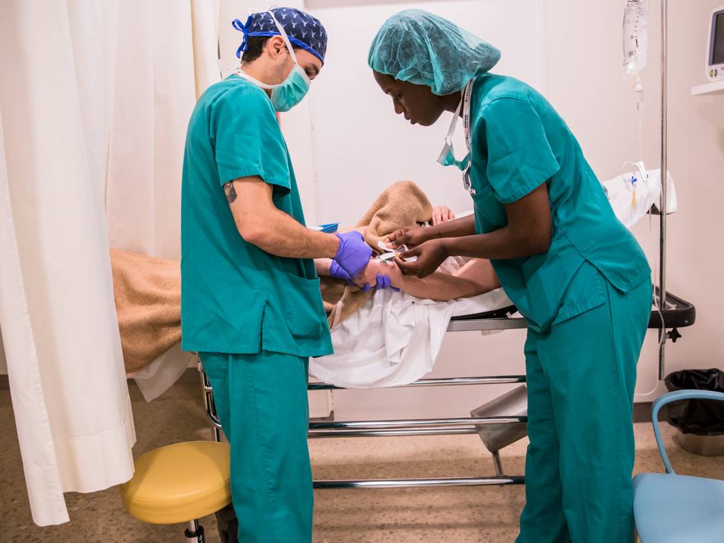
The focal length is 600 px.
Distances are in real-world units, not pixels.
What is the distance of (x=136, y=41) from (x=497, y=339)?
5.75ft

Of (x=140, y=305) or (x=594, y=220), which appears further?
(x=140, y=305)

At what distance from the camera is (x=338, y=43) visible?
2.36m

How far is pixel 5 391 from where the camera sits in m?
3.31

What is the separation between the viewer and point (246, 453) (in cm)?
133

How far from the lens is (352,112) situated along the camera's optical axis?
242 centimetres

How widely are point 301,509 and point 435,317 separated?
0.61 metres

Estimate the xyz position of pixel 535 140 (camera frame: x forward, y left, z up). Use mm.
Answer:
(1226, -354, 268)

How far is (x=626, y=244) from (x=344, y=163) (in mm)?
1352

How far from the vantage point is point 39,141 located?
1.15m

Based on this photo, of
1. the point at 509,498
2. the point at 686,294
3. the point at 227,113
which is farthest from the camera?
the point at 686,294

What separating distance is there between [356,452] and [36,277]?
1628mm

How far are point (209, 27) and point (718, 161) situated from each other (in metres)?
2.00

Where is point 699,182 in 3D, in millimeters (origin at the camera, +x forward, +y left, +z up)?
(2362, -1340, 351)

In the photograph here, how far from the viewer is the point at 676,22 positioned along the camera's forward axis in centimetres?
226

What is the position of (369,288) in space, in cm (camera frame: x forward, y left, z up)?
(165, -2, -5)

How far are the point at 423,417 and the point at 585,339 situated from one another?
4.67ft

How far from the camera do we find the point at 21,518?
2.14 m

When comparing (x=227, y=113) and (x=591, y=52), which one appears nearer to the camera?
(x=227, y=113)

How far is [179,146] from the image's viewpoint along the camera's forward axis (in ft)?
6.92

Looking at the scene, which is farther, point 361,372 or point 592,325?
point 361,372

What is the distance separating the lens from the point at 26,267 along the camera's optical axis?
46.9 inches

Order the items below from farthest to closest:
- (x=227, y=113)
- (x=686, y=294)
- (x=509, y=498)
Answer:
(x=686, y=294) > (x=509, y=498) > (x=227, y=113)
